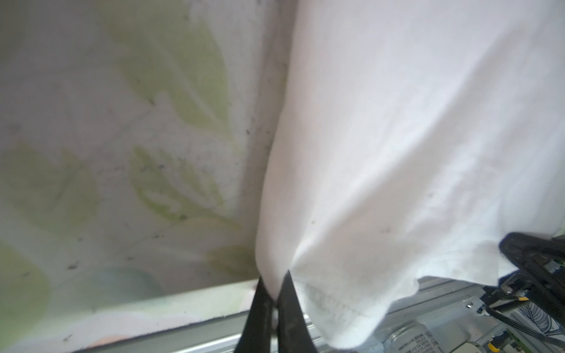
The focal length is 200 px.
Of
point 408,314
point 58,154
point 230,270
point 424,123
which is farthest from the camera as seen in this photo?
point 408,314

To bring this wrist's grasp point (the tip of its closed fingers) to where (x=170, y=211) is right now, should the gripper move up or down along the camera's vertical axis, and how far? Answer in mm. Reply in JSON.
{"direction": "up", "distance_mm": 38}

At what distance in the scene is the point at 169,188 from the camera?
0.204ft

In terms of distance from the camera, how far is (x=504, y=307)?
303 millimetres

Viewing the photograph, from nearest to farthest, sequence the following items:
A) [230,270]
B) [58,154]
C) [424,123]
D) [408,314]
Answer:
[58,154]
[424,123]
[230,270]
[408,314]

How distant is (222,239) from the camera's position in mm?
80

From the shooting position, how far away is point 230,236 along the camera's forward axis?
8.1cm

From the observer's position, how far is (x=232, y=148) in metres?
0.06

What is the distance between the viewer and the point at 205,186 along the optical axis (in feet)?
0.22

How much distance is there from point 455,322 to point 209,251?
0.42m

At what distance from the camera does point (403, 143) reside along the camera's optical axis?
7.1 cm

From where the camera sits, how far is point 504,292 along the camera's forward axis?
0.876 ft

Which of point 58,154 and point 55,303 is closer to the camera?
point 58,154

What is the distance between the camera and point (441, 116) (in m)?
0.07

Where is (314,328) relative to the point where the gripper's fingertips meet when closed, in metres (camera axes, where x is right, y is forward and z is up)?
(0.030, 0.055, -0.061)

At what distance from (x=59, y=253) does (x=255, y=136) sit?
7.0 cm

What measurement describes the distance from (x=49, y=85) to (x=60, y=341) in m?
0.10

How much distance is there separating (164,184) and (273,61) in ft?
0.15

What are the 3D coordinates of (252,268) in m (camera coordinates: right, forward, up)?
(-0.011, 0.095, -0.044)

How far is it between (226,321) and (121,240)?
85mm

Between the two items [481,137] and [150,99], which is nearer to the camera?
[150,99]

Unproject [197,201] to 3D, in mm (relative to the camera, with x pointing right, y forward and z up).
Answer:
(-27, 68, -10)

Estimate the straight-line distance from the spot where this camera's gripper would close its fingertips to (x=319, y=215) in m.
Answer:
0.04

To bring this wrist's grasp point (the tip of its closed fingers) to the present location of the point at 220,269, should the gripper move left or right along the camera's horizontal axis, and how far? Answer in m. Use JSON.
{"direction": "left", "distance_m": 0.024}

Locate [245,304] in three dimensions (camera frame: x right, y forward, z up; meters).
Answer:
(-0.016, 0.109, -0.069)

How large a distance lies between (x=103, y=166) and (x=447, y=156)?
0.390 feet

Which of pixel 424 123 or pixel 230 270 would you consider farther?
pixel 230 270
